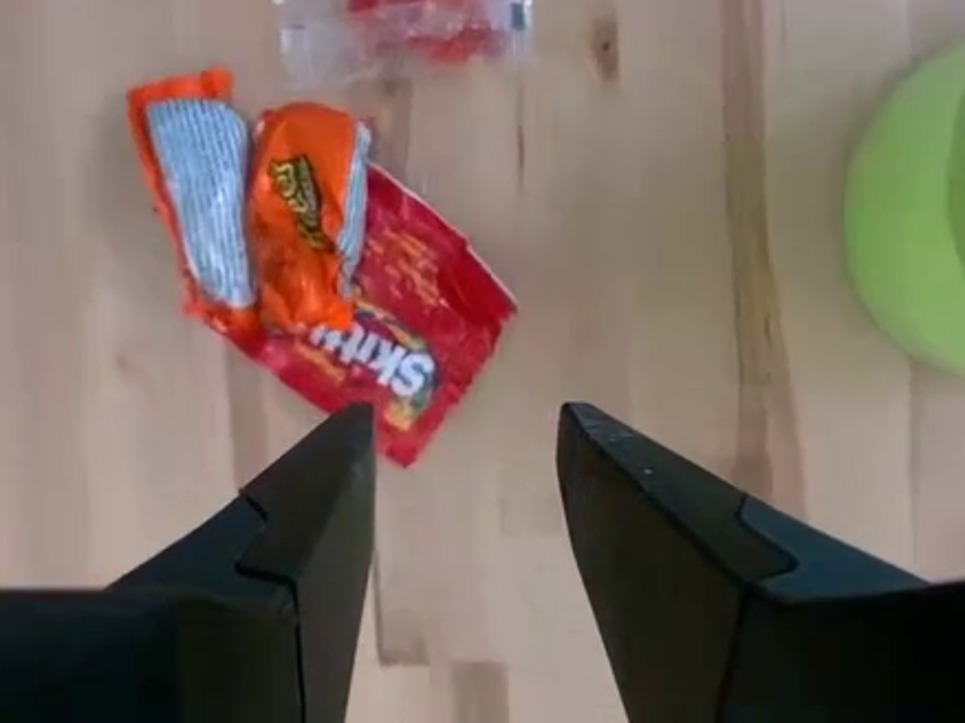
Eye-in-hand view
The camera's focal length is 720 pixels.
Length of the orange packet seen at (x=311, y=139) (longest side)? Measure in cm.
Answer:
7 cm
open gripper how much for the orange packet seen at (x=311, y=139)? Measure in cm.
Answer:
3 cm
Estimate, in the real 3D scene, the distance from the orange packet seen at (x=311, y=139) to the glossy red packet seen at (x=399, y=362). Measure in cm.
Answer:
7 cm
